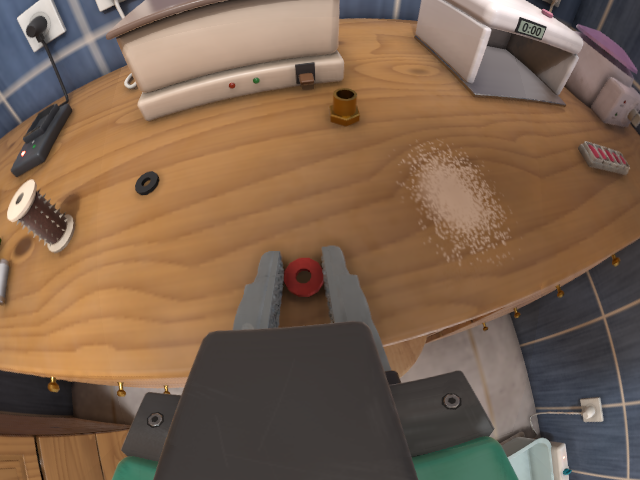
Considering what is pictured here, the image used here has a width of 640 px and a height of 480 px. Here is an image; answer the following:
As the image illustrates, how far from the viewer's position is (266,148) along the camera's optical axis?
0.740ft

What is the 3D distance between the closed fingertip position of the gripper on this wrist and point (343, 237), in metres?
0.03

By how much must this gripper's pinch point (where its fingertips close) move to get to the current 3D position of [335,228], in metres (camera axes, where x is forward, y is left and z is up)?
(0.021, -0.021, 0.020)

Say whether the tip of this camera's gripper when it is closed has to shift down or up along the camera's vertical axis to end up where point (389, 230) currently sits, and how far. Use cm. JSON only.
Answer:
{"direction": "up", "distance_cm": 1.9}

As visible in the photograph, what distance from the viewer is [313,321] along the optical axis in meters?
0.16

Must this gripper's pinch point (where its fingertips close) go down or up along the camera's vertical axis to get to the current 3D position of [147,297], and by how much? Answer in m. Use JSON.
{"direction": "down", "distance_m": 0.026}

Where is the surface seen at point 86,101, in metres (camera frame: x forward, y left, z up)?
(0.307, 0.374, 0.222)

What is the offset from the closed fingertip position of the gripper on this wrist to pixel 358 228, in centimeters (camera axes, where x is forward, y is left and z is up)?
(2.1, -3.6, 2.0)

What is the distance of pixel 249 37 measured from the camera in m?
0.21

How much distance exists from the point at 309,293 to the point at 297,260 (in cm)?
2.2

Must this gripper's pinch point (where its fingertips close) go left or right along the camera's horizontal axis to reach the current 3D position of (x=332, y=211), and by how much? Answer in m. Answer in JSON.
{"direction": "right", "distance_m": 0.019}

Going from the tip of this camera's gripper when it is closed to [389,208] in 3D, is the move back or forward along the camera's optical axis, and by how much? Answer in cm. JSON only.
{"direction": "forward", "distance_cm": 2.8}

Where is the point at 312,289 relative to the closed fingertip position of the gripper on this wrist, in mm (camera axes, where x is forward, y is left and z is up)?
(-6, -6, -16)

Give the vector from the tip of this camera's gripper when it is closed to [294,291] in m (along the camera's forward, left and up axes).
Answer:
(-0.006, 0.004, -0.017)

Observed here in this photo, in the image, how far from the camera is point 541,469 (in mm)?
523

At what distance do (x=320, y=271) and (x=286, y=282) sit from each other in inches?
0.83

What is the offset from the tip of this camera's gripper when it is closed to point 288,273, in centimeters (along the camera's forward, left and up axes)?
(0.0, 0.8, -0.7)

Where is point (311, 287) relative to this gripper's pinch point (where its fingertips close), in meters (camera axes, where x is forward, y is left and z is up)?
(-0.005, -0.006, -0.015)

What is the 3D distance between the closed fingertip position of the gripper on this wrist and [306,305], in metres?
0.03

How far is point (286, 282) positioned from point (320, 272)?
2.1 centimetres
